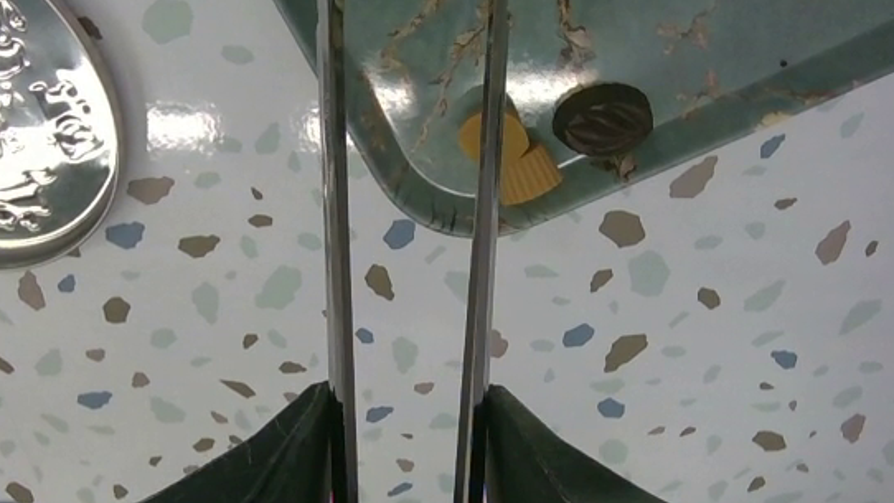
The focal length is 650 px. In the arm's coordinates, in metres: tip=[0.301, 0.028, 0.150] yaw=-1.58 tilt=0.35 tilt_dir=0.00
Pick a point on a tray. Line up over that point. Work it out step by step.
Tray: at (743, 20)
Spot straight below the gripper: (412, 207)
Error right in the image: about 0.118 m
Error up in the image: about 0.067 m
Image right, in the arm's axes = (cos(yaw), sin(yaw)) = (cos(-1.58), sin(-1.58)) = (-0.009, -1.000)
Image up, in the arm's axes = (-sin(yaw), cos(yaw)) = (1.000, -0.009)
Move = error right * image right + error up * image up = 0.118 * (-0.009, -1.000) + 0.067 * (1.000, -0.009) = (0.066, -0.119) m
Goal = tip + move = (0.301, 0.028) + (0.066, -0.119) = (0.367, -0.091) m
Distance to move = sqrt(0.066^2 + (-0.119)^2) = 0.136 m
Lined up before moving (within 0.02 m)? 0.136 >= 0.02, so no
